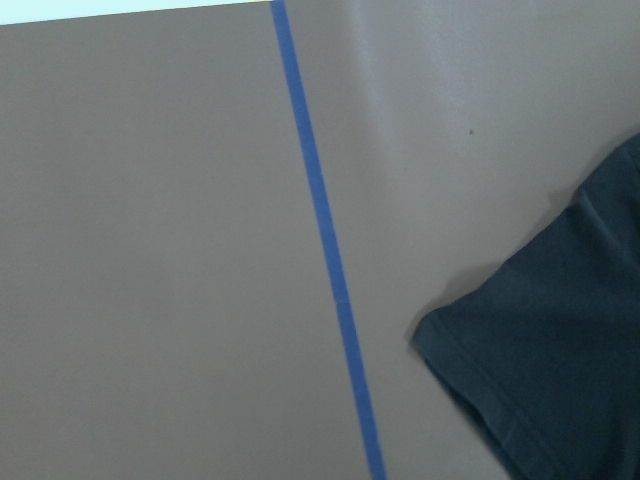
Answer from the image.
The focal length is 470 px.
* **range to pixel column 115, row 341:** 27.1 centimeters
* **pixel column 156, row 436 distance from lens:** 26.8 centimeters
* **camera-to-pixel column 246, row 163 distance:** 30.1 centimeters
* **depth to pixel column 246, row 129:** 30.4 centimeters
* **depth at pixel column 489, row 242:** 32.5 centimeters
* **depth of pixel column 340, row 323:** 29.7 centimeters
